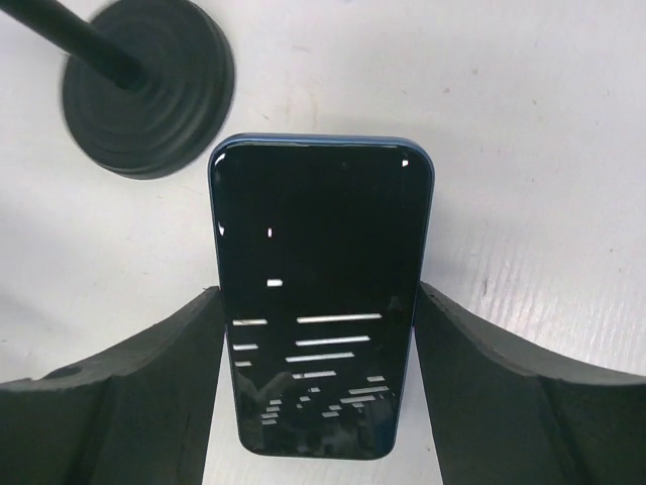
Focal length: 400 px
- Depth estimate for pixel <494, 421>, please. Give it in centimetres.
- 8.0 centimetres from the camera.
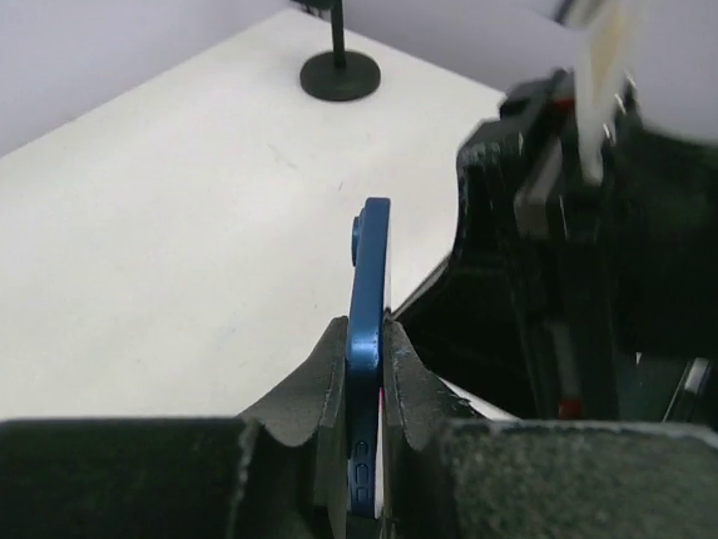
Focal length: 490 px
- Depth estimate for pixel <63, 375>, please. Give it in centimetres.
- 41.3 centimetres from the camera.
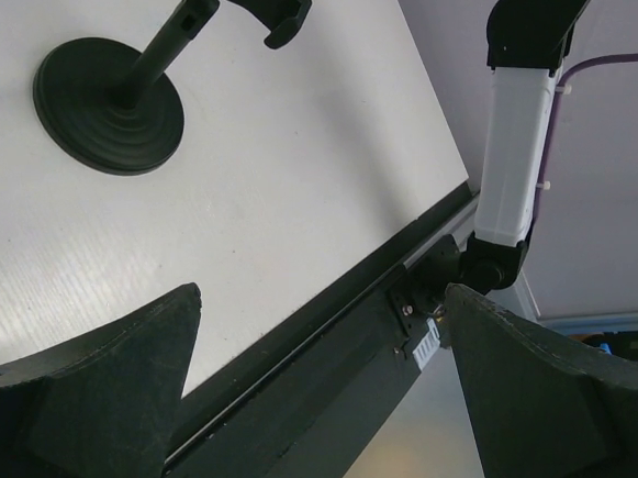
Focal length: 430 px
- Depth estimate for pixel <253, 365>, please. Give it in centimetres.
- 39.5 centimetres from the camera.
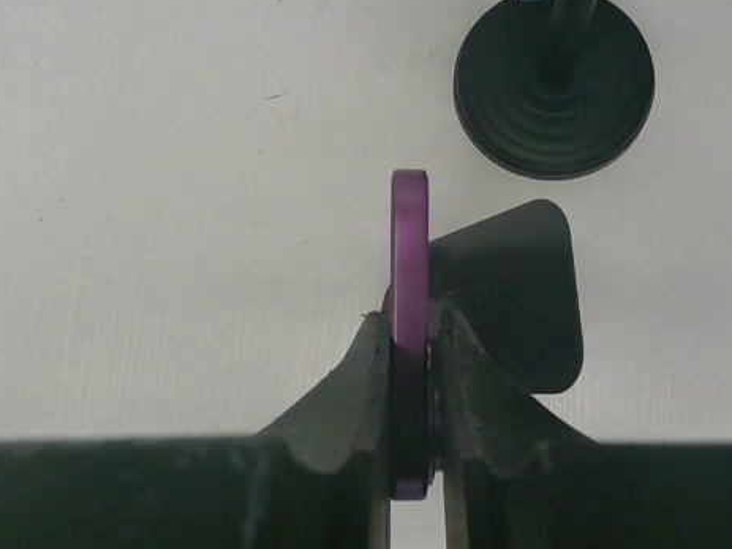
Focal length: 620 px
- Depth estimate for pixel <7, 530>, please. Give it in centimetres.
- 3.4 centimetres from the camera.
